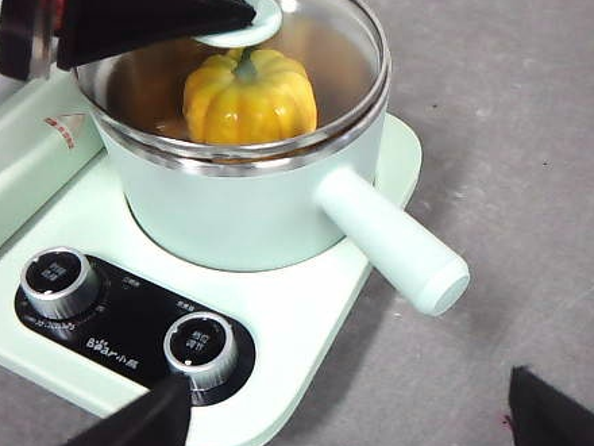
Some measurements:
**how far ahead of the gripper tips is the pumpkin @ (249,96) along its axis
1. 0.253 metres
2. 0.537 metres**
1. 0.253 metres

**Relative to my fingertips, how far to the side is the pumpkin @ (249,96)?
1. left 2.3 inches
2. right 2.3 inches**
1. left 2.3 inches

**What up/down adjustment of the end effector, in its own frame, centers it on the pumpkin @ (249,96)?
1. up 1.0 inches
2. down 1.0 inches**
1. up 1.0 inches

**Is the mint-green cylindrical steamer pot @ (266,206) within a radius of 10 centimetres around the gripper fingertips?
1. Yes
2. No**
2. No

